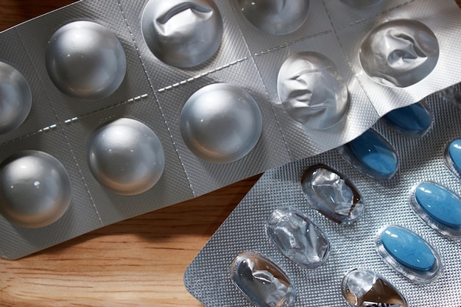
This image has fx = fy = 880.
Estimate the physical length of the blue capsule in blister located at (408, 254) from the picture. Report lengths in cm.
Answer:
1.4 centimeters
What distance separates the blue capsule in blister located at (408, 254) from the camera?
A. 4.2 centimeters B. 17.2 centimeters C. 8.5 centimeters D. 2.1 centimeters
Answer:
B.
I'm about to grab the blue capsule in blister located at (408, 254). How wide is it, in cm?
Answer:
0.8 centimeters
